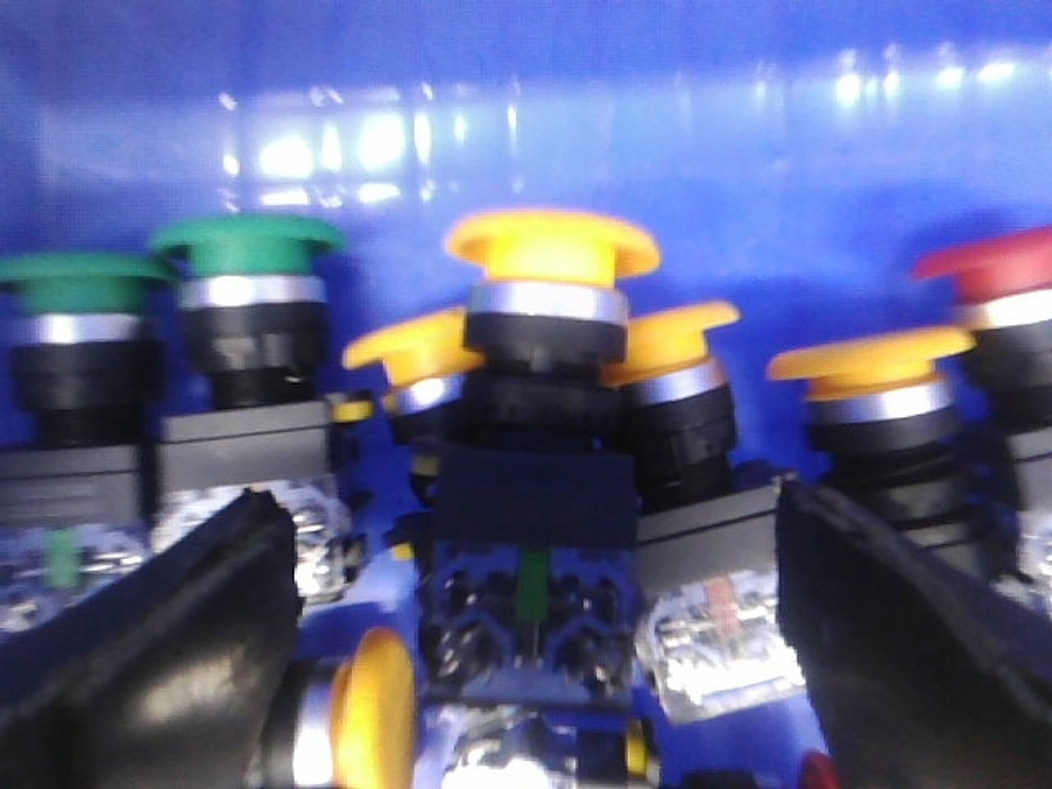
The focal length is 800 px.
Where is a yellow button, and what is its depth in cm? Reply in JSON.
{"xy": [549, 245], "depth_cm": 13.8}
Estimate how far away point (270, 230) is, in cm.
15.6
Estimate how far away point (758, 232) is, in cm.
19.0
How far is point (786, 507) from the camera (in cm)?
10.8
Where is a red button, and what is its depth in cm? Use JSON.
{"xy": [1010, 263], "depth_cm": 15.8}
